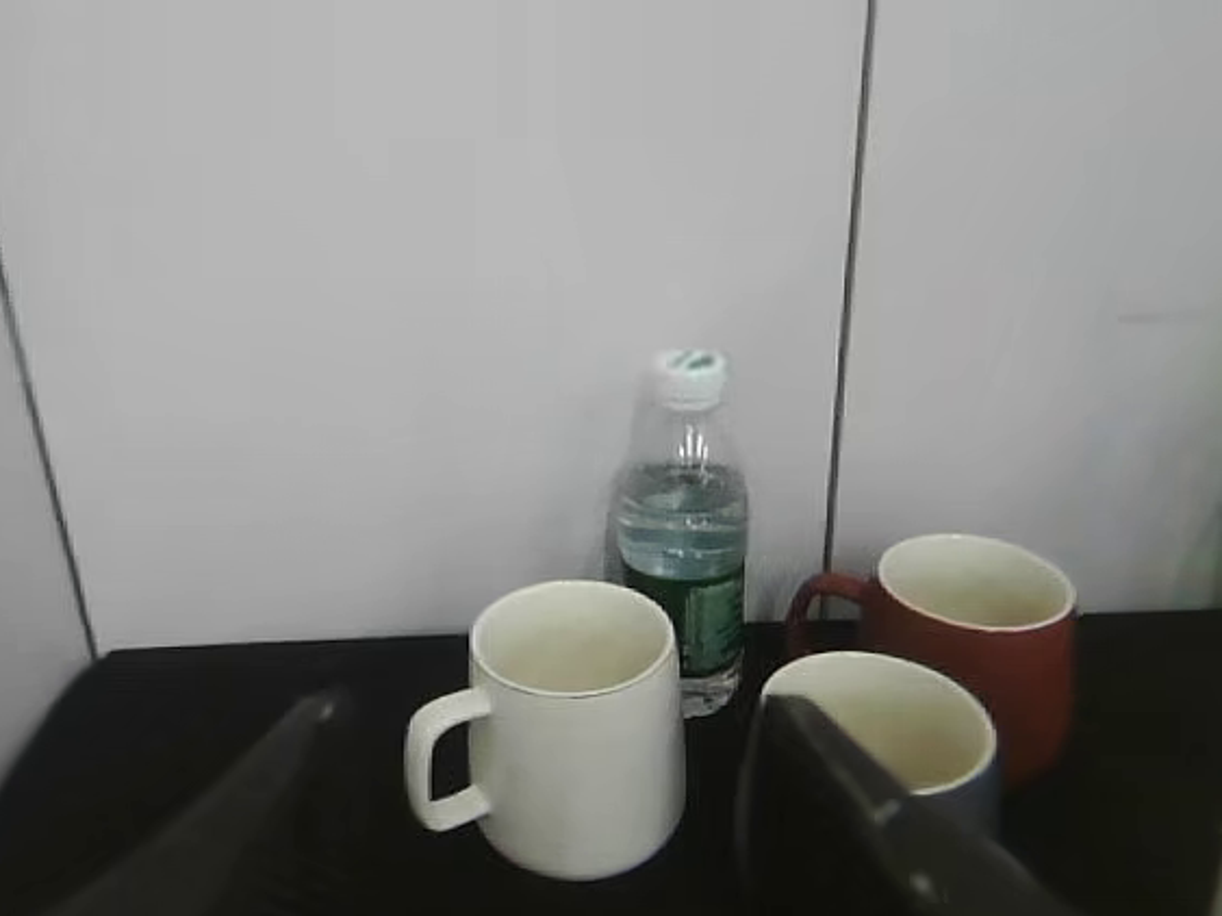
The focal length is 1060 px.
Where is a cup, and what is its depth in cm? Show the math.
Pixel: (567, 706)
Edges: (544, 584), (544, 873)
Span in pixels = 873 - 584 = 289 px
Physical span ≈ 11.2 cm
Distance = focal length · physical span / span in pixels = 1060 · 11.2 / 289 = 41.1 cm
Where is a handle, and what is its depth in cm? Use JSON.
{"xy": [463, 706], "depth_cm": 39.9}
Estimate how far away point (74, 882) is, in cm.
42.1
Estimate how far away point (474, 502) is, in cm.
54.4
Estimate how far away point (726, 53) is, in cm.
46.3
